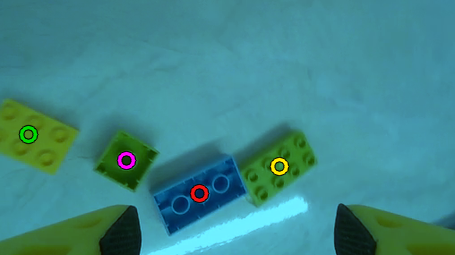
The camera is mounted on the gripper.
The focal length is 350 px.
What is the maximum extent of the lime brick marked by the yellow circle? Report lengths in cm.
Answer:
6.0 cm.
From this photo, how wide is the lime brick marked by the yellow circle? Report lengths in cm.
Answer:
Just about 3.4 cm.
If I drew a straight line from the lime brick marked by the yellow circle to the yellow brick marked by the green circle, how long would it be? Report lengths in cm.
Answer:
approx 17.6 cm
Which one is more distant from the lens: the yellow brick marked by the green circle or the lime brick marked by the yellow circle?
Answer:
The lime brick.
